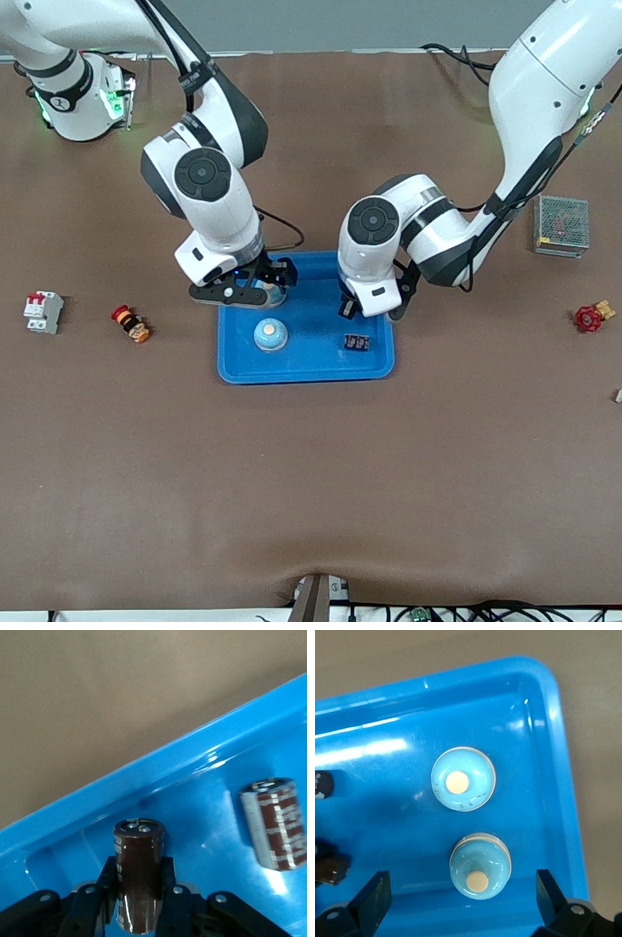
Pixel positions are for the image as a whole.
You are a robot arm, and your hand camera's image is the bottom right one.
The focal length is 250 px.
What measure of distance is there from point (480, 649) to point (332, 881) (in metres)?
0.278

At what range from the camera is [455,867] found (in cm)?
23.7

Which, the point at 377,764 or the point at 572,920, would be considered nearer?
the point at 572,920

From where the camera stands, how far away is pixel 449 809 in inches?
10.32

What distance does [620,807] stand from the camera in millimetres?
242

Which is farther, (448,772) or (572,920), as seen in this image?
(448,772)

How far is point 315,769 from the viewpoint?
0.906 ft

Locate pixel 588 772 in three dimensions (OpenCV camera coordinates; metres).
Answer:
(0.121, -0.011, 0.242)

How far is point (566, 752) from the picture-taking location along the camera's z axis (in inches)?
8.40

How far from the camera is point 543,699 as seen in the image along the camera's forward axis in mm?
212

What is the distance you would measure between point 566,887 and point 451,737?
18.8cm

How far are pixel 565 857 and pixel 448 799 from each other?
0.403ft

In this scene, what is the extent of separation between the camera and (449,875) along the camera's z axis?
271 mm

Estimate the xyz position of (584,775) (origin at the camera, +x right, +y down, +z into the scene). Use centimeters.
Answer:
(11.6, -0.9, 24.3)

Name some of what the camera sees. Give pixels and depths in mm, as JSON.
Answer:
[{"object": "pale blue bell", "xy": [479, 866], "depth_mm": 227}]

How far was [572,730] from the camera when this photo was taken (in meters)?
0.240

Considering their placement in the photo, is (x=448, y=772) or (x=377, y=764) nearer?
(x=448, y=772)

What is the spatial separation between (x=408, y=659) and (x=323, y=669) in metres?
0.092
